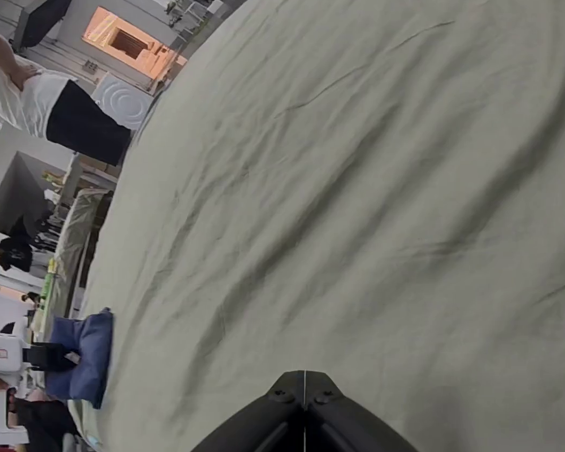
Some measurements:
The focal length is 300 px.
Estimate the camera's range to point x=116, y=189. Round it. 96 cm
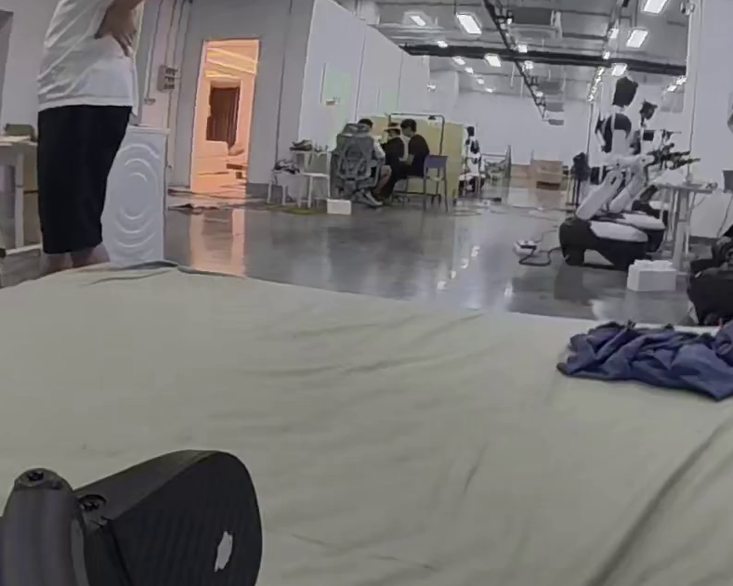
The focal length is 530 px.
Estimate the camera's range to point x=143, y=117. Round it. 729 cm
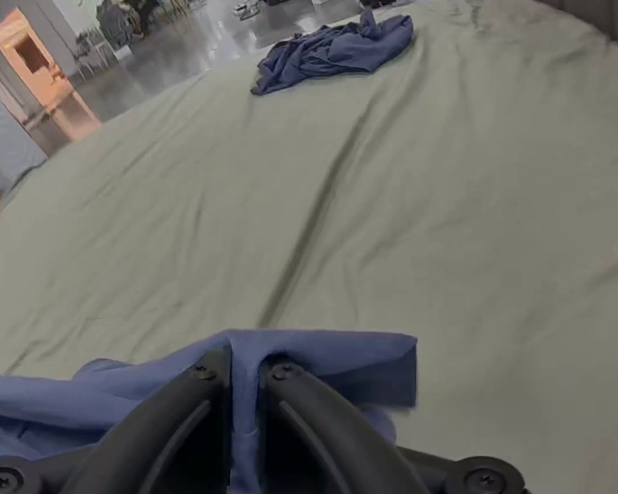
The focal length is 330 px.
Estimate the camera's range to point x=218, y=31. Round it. 317 cm
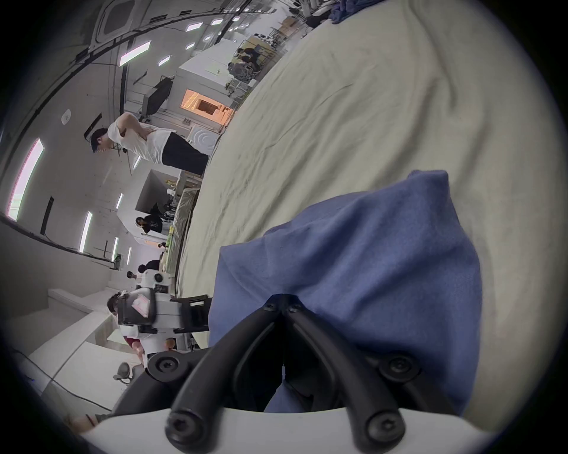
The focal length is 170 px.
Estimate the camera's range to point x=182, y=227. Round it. 156 cm
